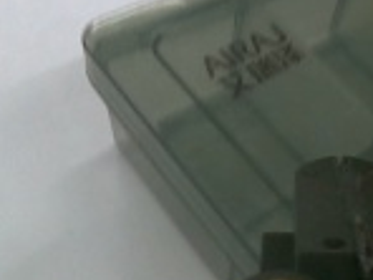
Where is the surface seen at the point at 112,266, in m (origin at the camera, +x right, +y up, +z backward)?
(-0.020, -0.036, -0.159)

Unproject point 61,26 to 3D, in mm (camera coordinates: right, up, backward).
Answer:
(-44, 41, -215)

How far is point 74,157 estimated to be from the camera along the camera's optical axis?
0.592ft

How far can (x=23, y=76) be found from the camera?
19.9 centimetres

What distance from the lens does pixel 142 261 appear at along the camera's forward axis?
16.0 cm

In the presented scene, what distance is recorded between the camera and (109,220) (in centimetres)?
16.7

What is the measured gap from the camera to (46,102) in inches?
7.61

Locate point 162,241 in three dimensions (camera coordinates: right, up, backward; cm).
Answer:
(-0.6, -3.0, -16.4)

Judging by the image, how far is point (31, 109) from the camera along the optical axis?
0.19 meters

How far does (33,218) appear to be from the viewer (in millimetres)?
167

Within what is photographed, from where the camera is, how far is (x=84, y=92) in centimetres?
19.6

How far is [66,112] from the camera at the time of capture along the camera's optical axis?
191 mm

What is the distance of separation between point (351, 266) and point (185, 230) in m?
0.09
